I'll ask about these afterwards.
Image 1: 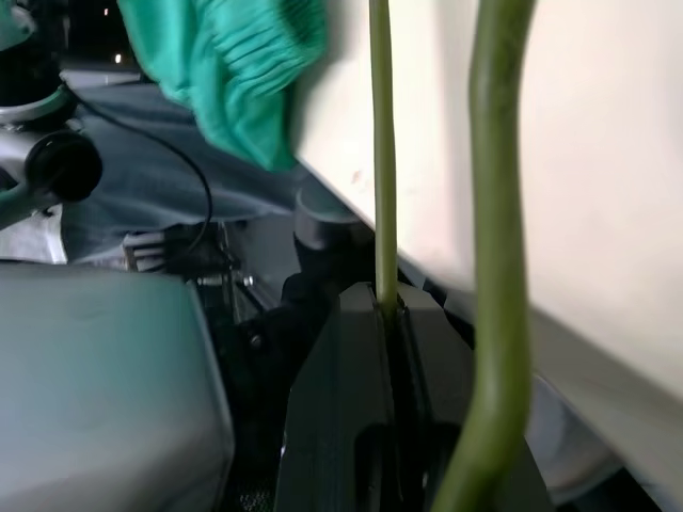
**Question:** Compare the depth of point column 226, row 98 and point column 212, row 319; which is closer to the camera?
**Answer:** Point column 226, row 98

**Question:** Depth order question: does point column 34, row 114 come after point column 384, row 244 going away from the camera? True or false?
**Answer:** True

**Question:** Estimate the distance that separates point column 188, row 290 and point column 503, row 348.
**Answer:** ~26.2 cm

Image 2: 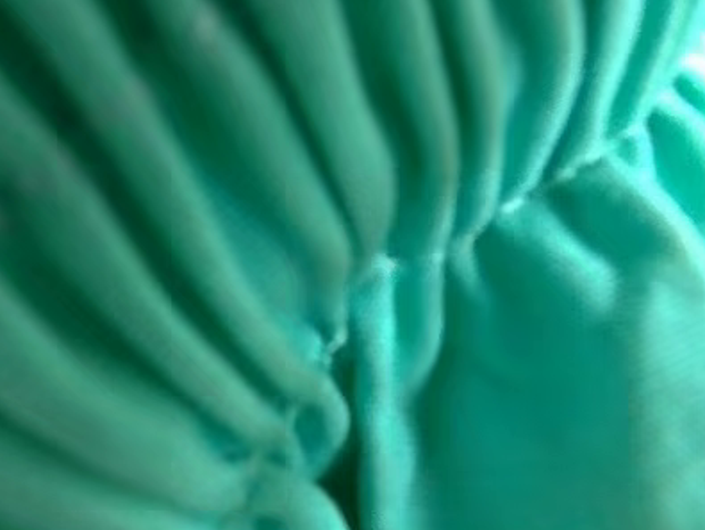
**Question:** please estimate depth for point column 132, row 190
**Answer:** ~6.3 cm

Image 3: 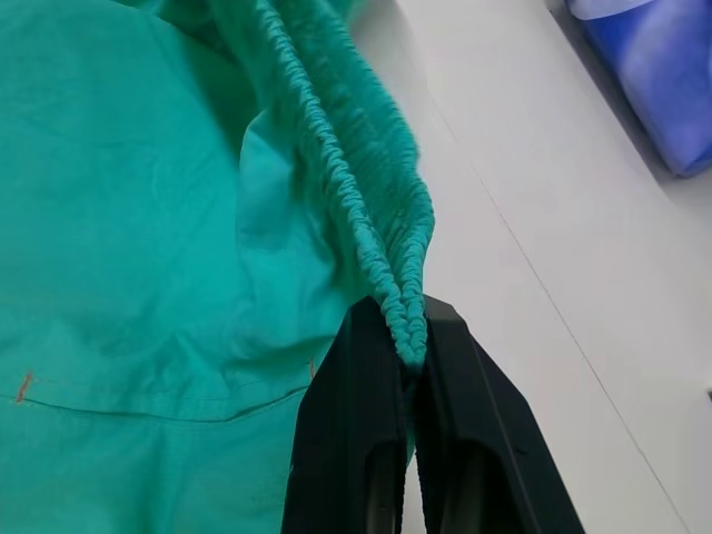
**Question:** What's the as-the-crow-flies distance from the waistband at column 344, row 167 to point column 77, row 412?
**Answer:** ~14.3 cm

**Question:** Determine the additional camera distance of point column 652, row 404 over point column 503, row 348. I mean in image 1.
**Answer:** ~2.2 cm

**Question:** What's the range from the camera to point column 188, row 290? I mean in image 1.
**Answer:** ~28.2 cm

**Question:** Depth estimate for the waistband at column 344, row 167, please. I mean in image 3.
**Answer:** ~9.4 cm

